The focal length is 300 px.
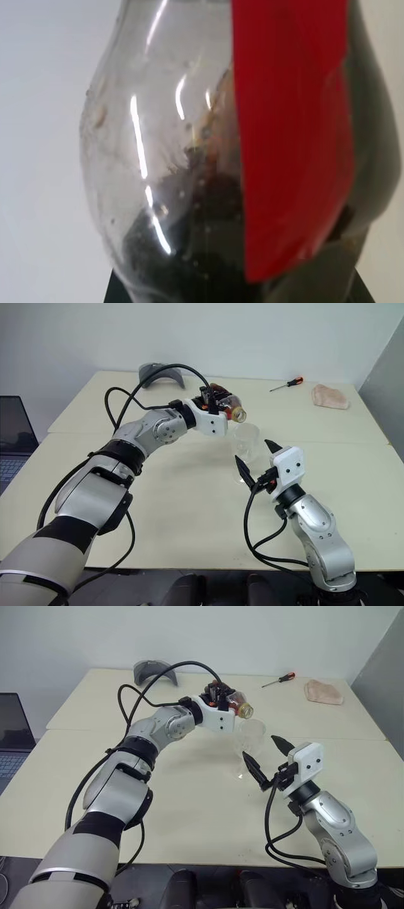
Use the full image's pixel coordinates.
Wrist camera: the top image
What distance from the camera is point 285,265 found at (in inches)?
3.16

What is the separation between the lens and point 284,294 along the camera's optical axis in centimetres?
6.7

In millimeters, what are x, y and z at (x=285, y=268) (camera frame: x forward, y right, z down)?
(74, 21, 29)

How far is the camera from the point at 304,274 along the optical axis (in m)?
0.073

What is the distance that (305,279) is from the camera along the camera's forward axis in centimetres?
7.1

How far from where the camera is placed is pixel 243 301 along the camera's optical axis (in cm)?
6.4

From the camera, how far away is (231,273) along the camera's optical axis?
7.0 centimetres

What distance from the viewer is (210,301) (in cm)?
6.6

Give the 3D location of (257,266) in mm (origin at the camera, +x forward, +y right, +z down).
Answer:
(75, 14, 29)

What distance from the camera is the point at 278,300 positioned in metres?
0.065
